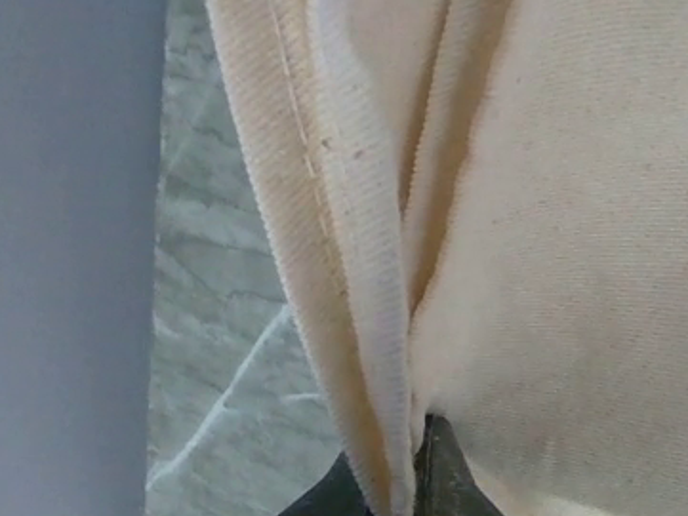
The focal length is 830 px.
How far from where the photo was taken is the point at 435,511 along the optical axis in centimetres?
9.2

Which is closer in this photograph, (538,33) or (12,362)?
(538,33)

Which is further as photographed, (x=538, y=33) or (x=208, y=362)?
(x=208, y=362)

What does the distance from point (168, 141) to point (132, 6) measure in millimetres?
28

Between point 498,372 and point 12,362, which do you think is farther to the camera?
point 12,362

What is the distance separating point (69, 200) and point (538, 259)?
0.387ft

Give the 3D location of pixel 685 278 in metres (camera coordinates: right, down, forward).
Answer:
(0.056, 0.003, 0.128)

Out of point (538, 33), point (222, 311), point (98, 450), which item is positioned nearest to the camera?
point (538, 33)

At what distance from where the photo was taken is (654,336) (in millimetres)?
134

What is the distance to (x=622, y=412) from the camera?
14.1 cm

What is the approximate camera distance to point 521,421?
14.8 centimetres

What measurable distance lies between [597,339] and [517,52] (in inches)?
1.96

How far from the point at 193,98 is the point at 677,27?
0.102 meters

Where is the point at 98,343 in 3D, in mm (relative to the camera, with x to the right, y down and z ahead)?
(-64, 23, 225)

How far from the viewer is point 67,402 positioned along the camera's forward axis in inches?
9.15

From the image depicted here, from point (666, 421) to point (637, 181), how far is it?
0.044 metres

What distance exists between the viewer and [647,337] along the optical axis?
13.4 centimetres

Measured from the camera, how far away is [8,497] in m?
0.231

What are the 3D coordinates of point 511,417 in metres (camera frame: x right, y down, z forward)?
(0.031, 0.030, 0.148)

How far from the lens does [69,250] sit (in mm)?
210

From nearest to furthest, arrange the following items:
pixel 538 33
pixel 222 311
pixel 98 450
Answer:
pixel 538 33 < pixel 222 311 < pixel 98 450

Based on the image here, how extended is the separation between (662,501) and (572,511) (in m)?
0.017

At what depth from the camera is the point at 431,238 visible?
142mm
